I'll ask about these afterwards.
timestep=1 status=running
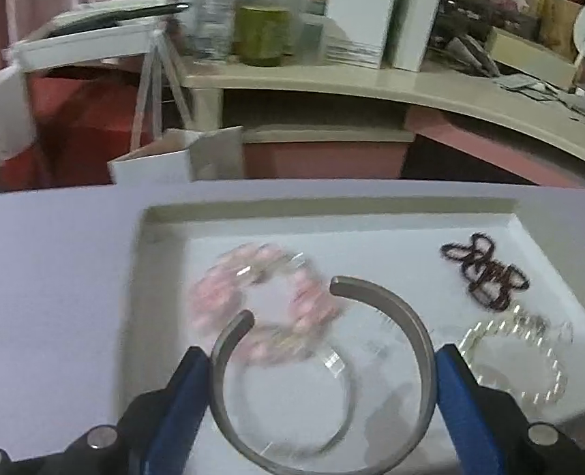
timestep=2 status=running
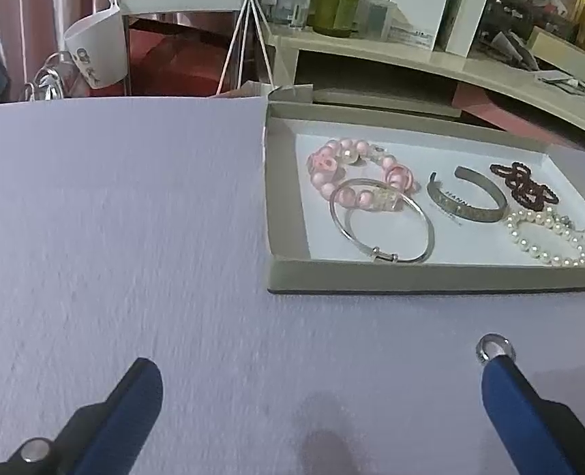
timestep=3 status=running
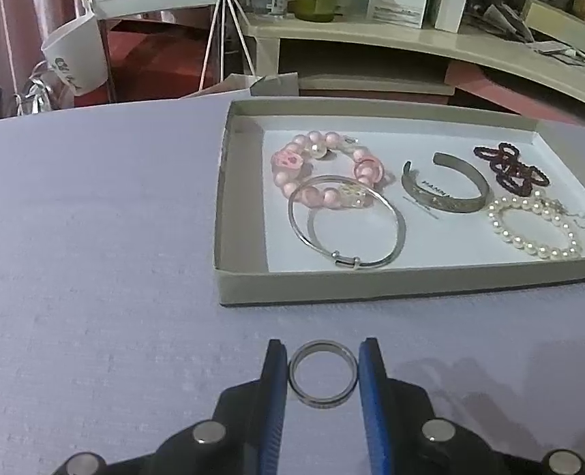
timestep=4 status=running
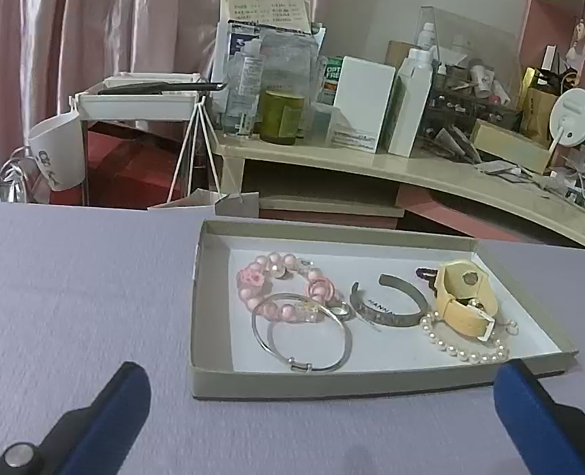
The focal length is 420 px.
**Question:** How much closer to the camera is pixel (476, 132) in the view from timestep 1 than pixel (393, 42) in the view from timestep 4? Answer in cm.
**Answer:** 41.4 cm

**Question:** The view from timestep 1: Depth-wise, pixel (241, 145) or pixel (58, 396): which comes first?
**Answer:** pixel (58, 396)

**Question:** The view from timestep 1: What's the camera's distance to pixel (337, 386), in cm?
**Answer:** approximately 20.9 cm

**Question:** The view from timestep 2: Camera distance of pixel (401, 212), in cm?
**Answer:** approximately 29.3 cm

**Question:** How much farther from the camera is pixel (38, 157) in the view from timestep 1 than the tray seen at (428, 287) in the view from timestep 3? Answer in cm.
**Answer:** 33.3 cm

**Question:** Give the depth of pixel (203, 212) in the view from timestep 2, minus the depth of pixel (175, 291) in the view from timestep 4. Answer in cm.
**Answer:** -5.7 cm

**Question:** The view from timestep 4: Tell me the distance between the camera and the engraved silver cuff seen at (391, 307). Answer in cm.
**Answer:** approximately 34.9 cm

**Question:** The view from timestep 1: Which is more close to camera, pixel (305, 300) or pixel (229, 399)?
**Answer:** pixel (229, 399)

